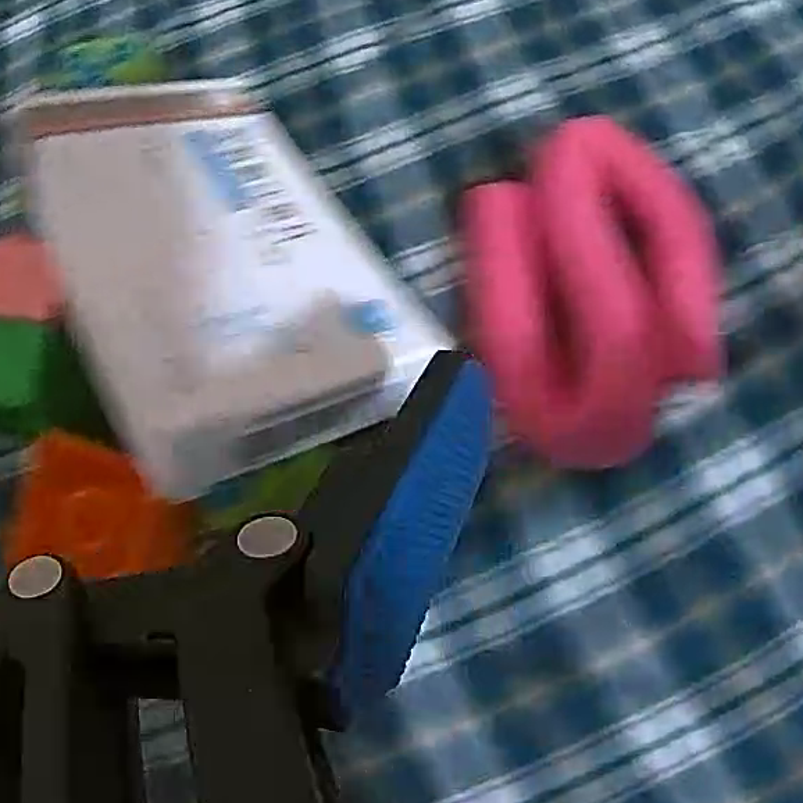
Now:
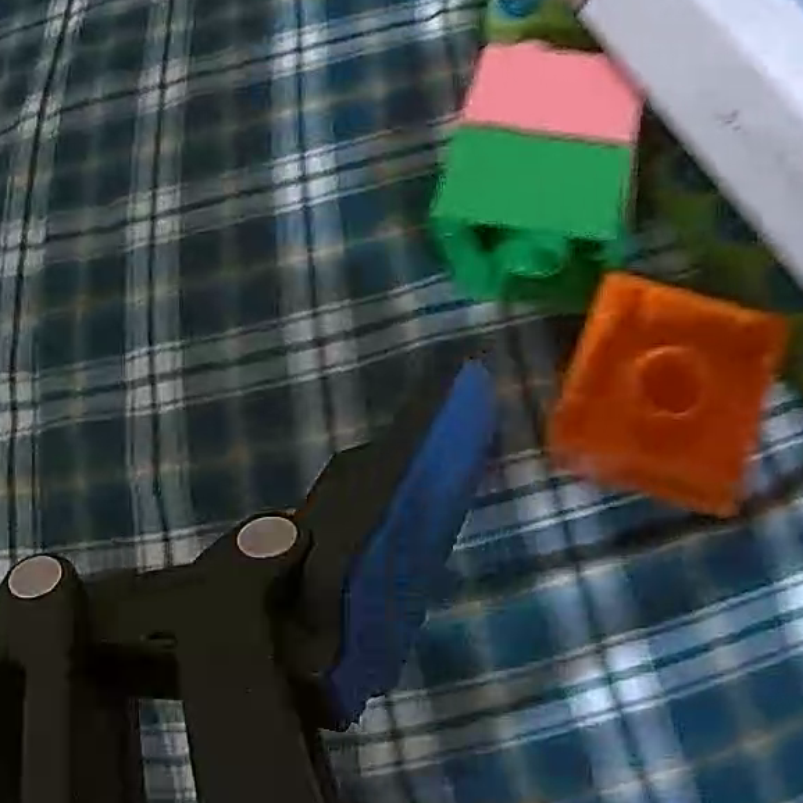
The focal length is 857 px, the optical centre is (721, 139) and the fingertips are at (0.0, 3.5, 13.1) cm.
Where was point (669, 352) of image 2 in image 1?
[85, 494]
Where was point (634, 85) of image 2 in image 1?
[60, 268]
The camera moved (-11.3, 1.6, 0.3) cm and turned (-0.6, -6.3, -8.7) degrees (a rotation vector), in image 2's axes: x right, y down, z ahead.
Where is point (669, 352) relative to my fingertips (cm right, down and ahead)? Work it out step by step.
Match in image 1: (85, 494)
Lens distortion: too large to triangulate
Depth ~ 13.5 cm
Right of the camera = (x - centre x) * depth / focal length = (669 - 721) * 13.5 / 857 = -0.8 cm
Down from the camera = (y - centre y) * depth / focal length = (352 - 139) * 13.5 / 857 = 3.4 cm
From the fingertips = (right, down, depth) - fingertips = (-0.8, 3.4, 13.5) - (0.0, 3.5, 13.1) = (-0.8, -0.1, 0.4) cm
Between the fingers? yes
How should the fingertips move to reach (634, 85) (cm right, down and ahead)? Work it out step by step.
Match in image 1: (60, 268)
Lens distortion: too large to triangulate
Depth ~ 15.8 cm
Right of the camera = (x - centre x) * depth / focal length = (634 - 721) * 15.8 / 857 = -1.6 cm
Down from the camera = (y - centre y) * depth / focal length = (85 - 139) * 15.8 / 857 = -1.0 cm
From the fingertips = (right, down, depth) - fingertips = (-1.6, -1.0, 15.8) - (0.0, 3.5, 13.1) = (-1.6, -4.5, 2.7) cm
Between the fingers? no
